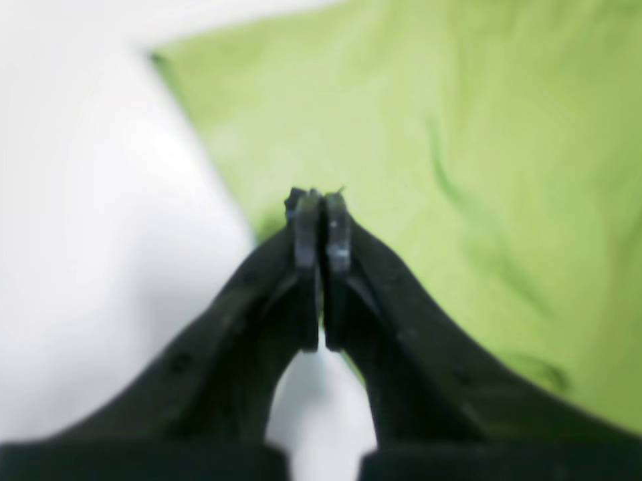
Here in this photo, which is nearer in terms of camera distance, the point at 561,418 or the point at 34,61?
the point at 561,418

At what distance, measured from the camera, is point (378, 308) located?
76 mm

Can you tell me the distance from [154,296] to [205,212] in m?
0.046

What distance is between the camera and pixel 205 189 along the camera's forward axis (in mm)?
181

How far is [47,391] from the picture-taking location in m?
0.156

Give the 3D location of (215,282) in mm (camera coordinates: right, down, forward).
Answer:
(-51, 20, 175)

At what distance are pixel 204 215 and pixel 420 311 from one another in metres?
0.134

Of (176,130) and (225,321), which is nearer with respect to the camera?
(225,321)

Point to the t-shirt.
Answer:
[492, 167]

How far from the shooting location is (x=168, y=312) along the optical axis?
16.9 cm

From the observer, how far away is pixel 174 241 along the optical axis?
174mm

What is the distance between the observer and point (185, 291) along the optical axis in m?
0.172

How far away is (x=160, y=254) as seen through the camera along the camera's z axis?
172mm

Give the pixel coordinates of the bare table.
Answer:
(23, 200)

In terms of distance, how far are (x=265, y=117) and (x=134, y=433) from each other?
0.168 metres

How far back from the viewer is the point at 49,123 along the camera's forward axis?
0.172m

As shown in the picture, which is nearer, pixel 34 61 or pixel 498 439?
pixel 498 439

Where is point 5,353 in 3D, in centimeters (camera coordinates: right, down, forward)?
(-13.5, 4.8, 15.5)

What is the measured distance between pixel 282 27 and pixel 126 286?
0.154 meters
